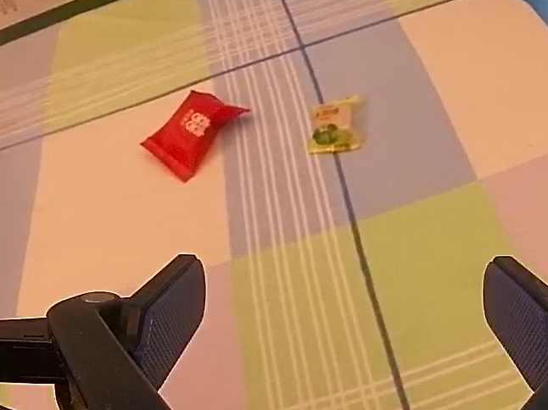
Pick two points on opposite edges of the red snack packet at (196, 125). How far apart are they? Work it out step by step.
True span ≈ 5.7 cm
Endpoints: (163, 163), (219, 100)
Apparent span = √((219 - 163)² + (163 - 100)²) = 84 px
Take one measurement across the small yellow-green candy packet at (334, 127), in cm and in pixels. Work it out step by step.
True span ≈ 3.5 cm
Endpoints: (334, 153), (335, 100)
Apparent span = √((335 - 334)² + (153 - 100)²) = 53 px
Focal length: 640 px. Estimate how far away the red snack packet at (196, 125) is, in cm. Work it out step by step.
Distance from the camera = focal length · true span / apparent span = 640 · 5.7 / 84 = 43.4 cm
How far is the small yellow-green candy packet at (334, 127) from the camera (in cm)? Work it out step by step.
Distance from the camera = focal length · true span / apparent span = 640 · 3.5 / 53 = 42.3 cm
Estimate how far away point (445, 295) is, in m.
0.311
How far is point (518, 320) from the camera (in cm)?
10.9
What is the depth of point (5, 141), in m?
0.475
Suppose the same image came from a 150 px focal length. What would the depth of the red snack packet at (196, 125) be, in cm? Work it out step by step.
Distance from the camera = focal length · true span / apparent span = 150 · 5.7 / 84 = 10.2 cm
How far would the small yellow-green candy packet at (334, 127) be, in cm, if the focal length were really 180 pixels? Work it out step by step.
Distance from the camera = focal length · true span / apparent span = 180 · 3.5 / 53 = 11.9 cm
